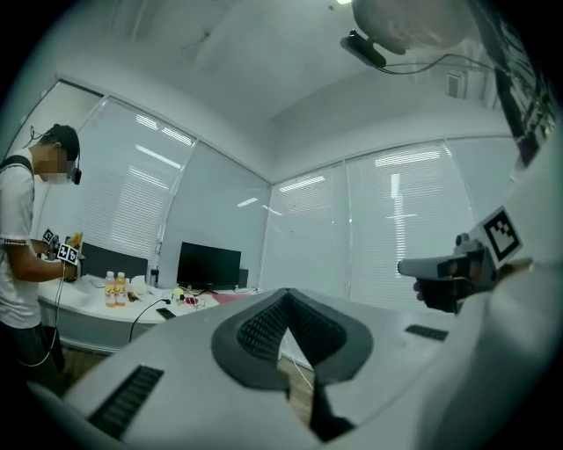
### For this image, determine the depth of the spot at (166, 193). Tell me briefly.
103.3 cm from the camera.

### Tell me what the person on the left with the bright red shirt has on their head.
The person on the left is wearing a white shirt, not a bright red one, and has a dark cap on their head.

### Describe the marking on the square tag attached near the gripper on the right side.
It is a black square with a white blocky pattern inside, surrounded by a white border.

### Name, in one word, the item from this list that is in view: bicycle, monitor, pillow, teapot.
Monitor

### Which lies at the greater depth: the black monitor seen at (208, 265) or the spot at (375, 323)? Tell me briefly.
That's the black monitor seen at (208, 265).

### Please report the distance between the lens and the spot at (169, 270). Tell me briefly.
Roughly 99.5 cm.

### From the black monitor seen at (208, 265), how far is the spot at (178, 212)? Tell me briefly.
Approximately 61.8 cm.

